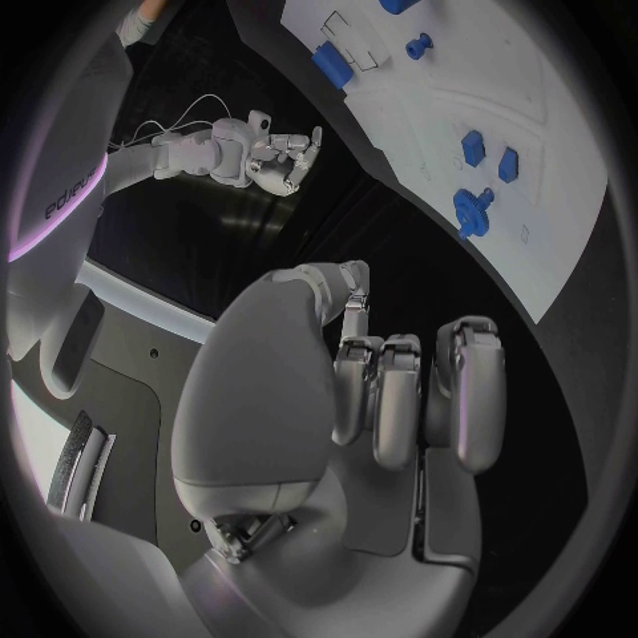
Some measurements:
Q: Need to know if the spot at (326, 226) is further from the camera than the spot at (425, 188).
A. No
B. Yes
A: B.
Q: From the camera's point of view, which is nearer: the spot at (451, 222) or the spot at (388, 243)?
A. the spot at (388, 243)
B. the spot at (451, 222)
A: B.
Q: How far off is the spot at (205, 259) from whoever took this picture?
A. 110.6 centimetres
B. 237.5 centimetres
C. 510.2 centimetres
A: A.
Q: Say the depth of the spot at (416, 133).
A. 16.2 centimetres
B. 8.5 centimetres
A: A.
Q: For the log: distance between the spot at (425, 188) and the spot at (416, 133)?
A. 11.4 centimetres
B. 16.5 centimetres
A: A.
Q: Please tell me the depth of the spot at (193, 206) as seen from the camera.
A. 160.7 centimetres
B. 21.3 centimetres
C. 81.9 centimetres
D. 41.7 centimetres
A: C.
